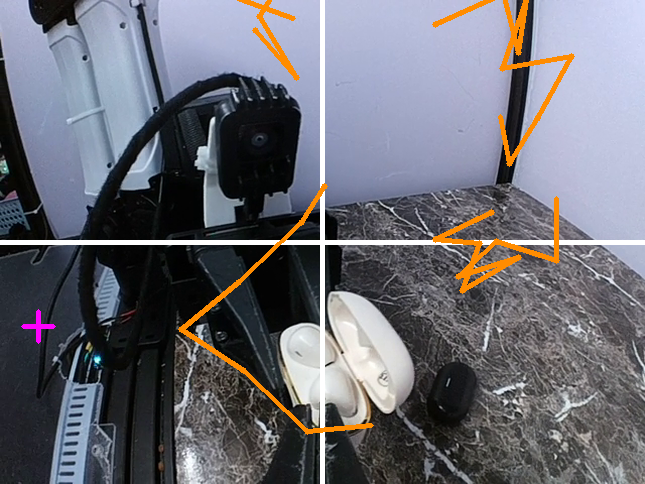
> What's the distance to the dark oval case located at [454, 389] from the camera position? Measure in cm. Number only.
26.9
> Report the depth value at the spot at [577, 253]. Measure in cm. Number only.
46.3
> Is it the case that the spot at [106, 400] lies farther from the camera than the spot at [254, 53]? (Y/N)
N
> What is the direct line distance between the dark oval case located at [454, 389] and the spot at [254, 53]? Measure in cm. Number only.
53.5
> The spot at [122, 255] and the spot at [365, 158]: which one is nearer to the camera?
spot at [122, 255]
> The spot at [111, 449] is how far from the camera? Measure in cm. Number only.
23.5
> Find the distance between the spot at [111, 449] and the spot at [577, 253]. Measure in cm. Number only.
68.6
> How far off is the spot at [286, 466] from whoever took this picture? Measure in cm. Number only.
6.2
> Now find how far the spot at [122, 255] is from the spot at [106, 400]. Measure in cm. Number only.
16.0
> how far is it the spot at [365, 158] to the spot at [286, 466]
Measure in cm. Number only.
62.8
